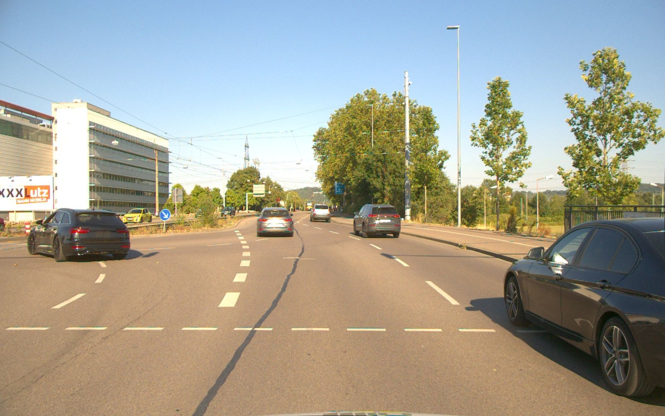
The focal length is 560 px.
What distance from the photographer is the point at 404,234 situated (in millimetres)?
30381

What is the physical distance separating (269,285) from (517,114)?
24.1m

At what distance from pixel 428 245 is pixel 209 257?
8.98m

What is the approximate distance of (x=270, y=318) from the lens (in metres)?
7.89

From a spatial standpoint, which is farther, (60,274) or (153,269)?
(153,269)

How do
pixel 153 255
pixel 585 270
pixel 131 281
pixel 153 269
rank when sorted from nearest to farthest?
pixel 585 270, pixel 131 281, pixel 153 269, pixel 153 255

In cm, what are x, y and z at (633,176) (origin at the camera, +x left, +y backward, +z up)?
(-1050, -1988, 94)

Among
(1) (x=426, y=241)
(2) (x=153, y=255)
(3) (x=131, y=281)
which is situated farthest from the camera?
(1) (x=426, y=241)

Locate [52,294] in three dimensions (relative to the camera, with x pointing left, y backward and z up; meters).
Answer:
(5.12, -10.05, -1.54)

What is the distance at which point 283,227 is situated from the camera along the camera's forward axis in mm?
27142

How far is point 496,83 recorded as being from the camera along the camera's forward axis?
32117 millimetres

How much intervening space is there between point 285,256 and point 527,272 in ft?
36.3

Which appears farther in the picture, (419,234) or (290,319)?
(419,234)

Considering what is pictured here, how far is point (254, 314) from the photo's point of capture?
802 centimetres

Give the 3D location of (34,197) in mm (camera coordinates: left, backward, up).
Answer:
(39840, -73436, 921)

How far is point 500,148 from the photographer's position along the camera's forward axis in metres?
32.1

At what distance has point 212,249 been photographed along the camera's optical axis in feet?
65.9

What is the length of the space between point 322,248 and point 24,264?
9844mm

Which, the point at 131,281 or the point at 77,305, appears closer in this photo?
the point at 77,305

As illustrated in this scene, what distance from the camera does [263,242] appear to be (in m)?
24.3

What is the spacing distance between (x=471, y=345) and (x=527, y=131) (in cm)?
2840

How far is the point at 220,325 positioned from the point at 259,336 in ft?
2.75

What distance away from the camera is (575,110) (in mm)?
21395
